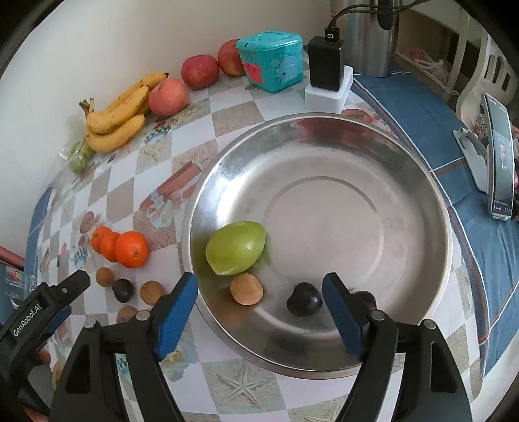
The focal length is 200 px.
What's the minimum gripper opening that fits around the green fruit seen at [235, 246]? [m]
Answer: 0.051
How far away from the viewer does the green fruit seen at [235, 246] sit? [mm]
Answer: 146
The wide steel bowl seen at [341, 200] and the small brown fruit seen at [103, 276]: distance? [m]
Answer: 0.278
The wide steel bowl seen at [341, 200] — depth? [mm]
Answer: 176
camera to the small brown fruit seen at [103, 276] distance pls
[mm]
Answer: 180
